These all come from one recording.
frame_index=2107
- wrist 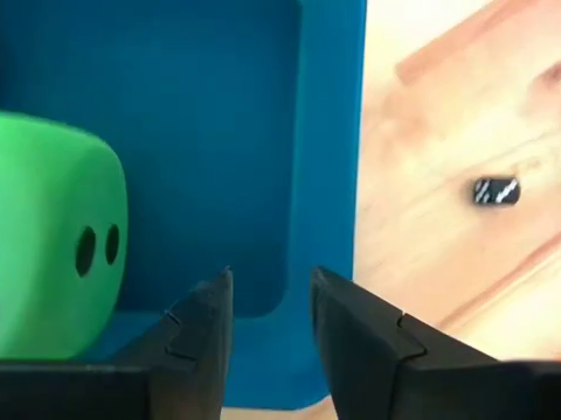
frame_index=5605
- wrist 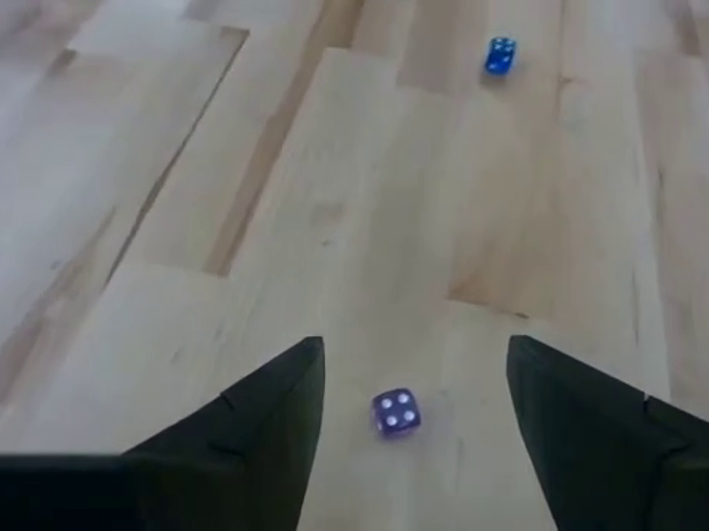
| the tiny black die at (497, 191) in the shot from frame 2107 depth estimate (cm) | 18 |
